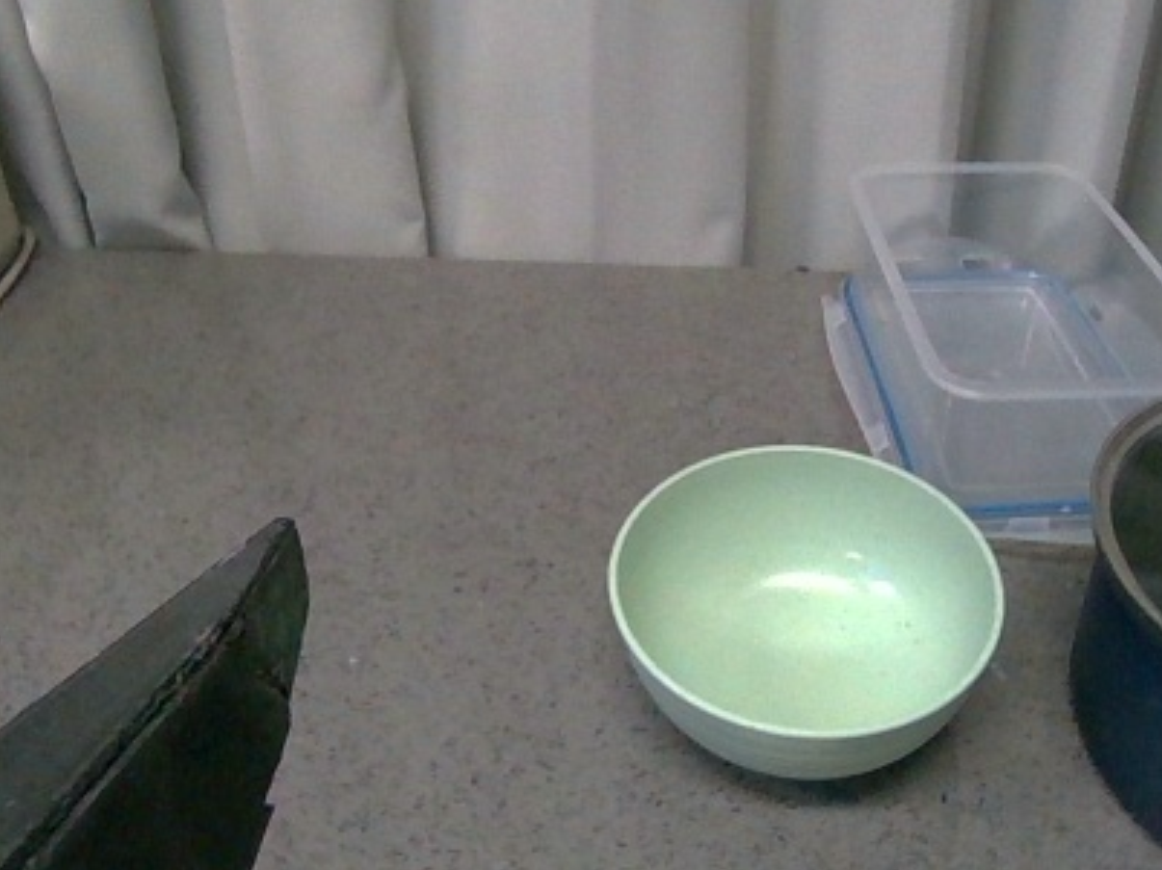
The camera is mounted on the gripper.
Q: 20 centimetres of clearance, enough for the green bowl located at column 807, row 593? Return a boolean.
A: True
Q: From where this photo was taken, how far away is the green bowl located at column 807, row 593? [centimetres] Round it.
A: Approx. 45 centimetres
